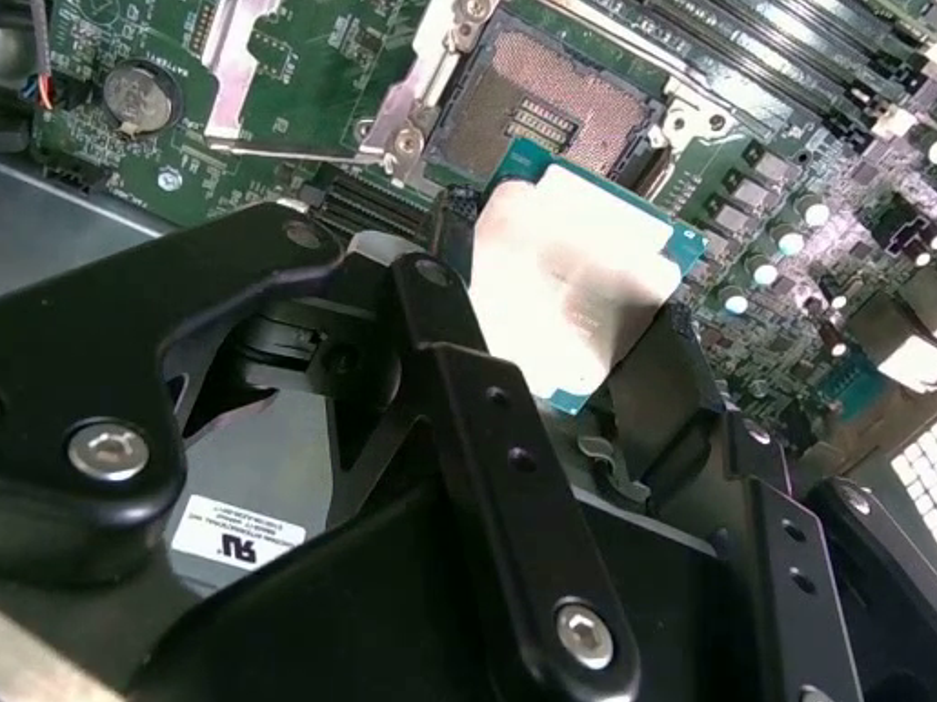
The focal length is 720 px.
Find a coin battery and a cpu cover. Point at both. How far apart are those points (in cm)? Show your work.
Coin battery: at (139, 97), depth ≈ 21.7 cm
Cpu cover: at (317, 26), depth ≈ 21.1 cm
Difference in the image plane ≈ 5.9 cm
Depth difference = 21.7 - 21.1 = 0.6 cm
Straight-line distance = sqrt(difference in the image plane^2 + depth difference^2) = sqrt(5.9^2 + 0.6^2) = 5.9 cm
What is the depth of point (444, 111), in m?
0.220
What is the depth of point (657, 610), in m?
0.080
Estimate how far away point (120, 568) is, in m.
0.062
